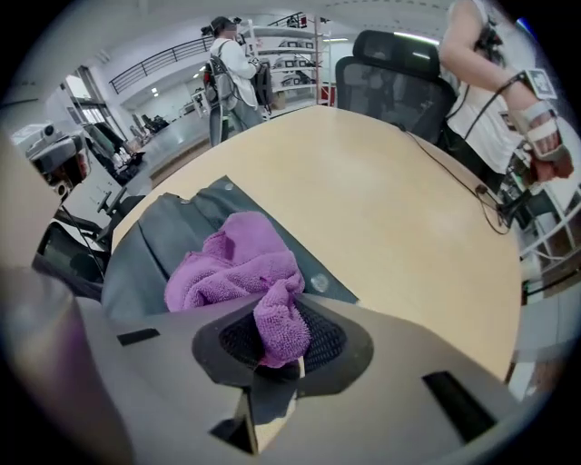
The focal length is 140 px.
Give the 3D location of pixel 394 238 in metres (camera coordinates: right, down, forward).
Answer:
(0.158, 0.014, 0.174)

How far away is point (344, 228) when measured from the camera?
0.191 metres

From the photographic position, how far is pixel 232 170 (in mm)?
298

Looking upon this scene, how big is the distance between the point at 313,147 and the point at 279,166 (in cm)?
11.4

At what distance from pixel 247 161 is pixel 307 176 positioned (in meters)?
0.162

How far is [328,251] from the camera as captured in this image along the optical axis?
17.6cm

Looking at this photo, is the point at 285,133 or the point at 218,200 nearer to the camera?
the point at 218,200

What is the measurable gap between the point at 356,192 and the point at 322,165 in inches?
3.76

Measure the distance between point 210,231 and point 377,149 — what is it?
42.3 centimetres

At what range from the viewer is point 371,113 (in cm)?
43.9

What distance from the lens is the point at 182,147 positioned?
1.939 metres

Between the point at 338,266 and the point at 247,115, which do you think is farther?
the point at 247,115

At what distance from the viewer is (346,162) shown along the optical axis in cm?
27.2

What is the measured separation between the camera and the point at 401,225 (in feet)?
0.597

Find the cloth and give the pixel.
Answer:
(238, 270)

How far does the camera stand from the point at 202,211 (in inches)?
8.16

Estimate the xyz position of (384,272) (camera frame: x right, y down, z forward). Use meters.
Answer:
(0.125, 0.057, 0.153)

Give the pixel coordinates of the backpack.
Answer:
(164,241)

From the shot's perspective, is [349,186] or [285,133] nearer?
[349,186]
